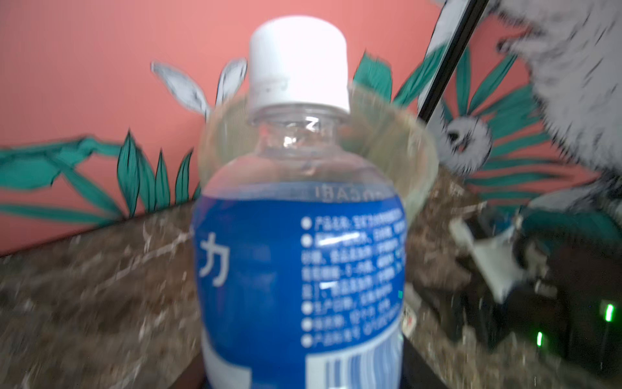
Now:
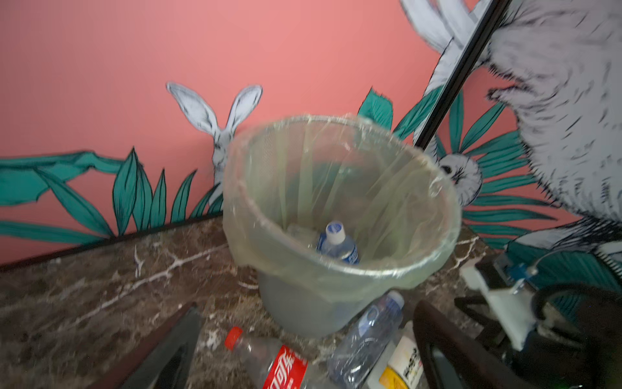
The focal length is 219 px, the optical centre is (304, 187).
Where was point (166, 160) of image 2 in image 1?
[161, 141]
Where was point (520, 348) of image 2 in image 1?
[501, 297]
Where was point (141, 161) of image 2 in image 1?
[138, 143]
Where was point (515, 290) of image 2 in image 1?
[501, 242]
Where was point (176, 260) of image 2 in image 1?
[180, 233]
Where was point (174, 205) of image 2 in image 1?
[176, 185]
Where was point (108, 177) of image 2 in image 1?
[111, 160]
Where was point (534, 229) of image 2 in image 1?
[547, 191]
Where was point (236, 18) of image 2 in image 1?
out of view
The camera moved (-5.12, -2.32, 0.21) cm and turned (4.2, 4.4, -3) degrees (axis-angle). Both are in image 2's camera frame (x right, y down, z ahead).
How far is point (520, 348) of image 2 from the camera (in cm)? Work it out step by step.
In image 1: (501, 297)
Lens distortion: small, but non-square pixels can throw off triangulation
Estimated depth ≈ 24.4 cm
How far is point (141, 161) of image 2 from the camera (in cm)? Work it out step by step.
In image 1: (138, 143)
Lens distortion: small
Corrected for the turn = (138, 143) rotated by (-4.2, -4.4, 3) degrees = (115, 148)
Disparity in x = 115 − 141 = -26 px
Pixels from centre = 115 − 304 = -189 px
Depth = (focal length × move right − pixels from centre × move ahead) / disparity = (219 × (-5.12) − (-189) × 0.21) / (-26) = (-1121.28 − (-39.69)) / (-26) = -1081.59 / (-26) = 41.6 cm
